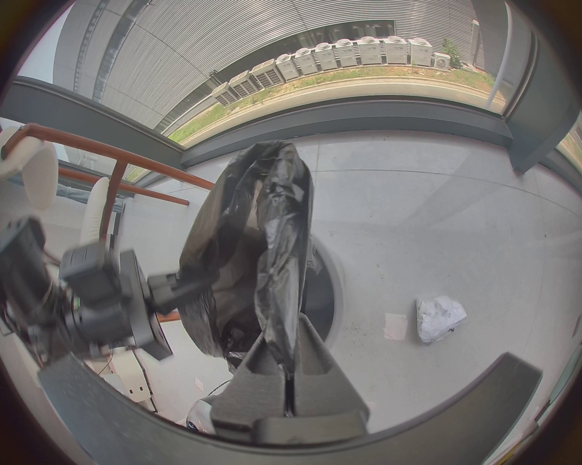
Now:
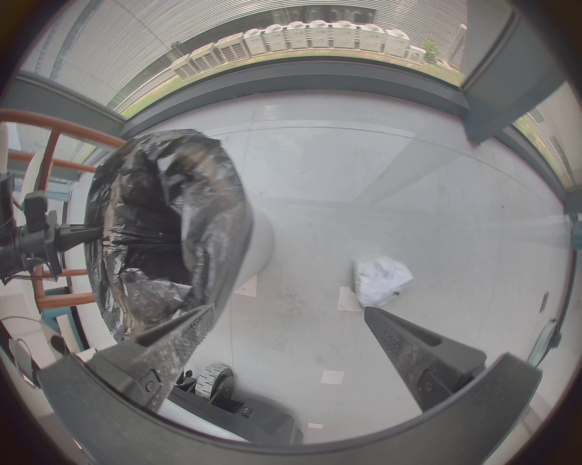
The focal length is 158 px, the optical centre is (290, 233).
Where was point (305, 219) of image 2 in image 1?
[373, 260]
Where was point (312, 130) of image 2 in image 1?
[377, 173]
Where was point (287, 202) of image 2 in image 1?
[357, 244]
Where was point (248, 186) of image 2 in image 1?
[319, 227]
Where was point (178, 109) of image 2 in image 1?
[241, 145]
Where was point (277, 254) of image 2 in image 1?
[346, 291]
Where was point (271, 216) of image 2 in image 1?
[342, 256]
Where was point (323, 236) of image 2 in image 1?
[390, 277]
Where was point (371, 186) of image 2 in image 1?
[433, 229]
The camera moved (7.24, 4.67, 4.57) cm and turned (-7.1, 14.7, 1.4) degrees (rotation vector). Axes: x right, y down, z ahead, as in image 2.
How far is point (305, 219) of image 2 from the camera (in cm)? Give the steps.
Same point in image 1: (373, 260)
Lens distortion: too large to triangulate
Estimated depth ≈ 34.9 cm
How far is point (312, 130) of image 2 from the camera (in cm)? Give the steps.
Same point in image 1: (377, 173)
Lens distortion: too large to triangulate
Estimated depth ≈ 34.6 cm
